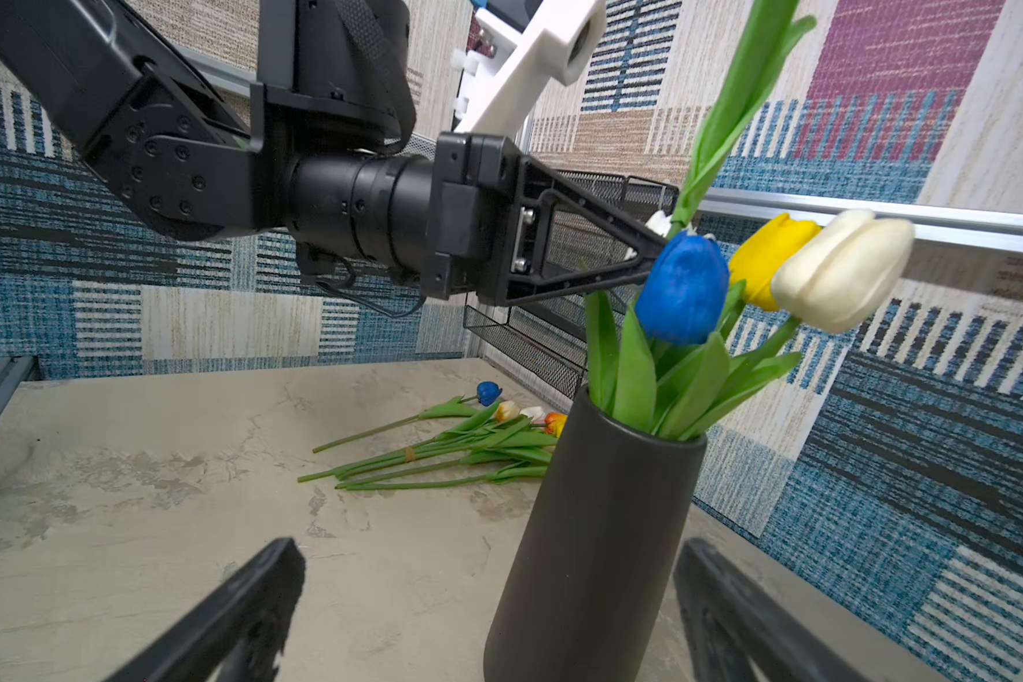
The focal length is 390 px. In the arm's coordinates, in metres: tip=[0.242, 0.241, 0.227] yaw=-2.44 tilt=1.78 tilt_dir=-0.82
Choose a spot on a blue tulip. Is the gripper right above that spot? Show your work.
Blue tulip: at (684, 288)
Going straight down, the gripper lands: below the image
Error right in the image ≈ 0.068 m
Error up in the image ≈ 0.079 m
Image right, in the arm's axes = (cos(yaw), sin(yaw)) = (cos(-2.44), sin(-2.44)) = (-0.764, -0.645)
Image up, in the arm's axes = (-sin(yaw), cos(yaw)) = (0.645, -0.764)
Move = error right × image right + error up × image up = 0.068 × (-0.764, -0.645) + 0.079 × (0.645, -0.764) = (-0.001, -0.104) m
Target = tip + move = (0.242, 0.241) + (-0.001, -0.104) = (0.241, 0.137) m
Length of the move = √((-0.001)² + (-0.104)²) = 0.104 m
Lined up (within 0.02 m)? 0.104 ≥ 0.02, so no
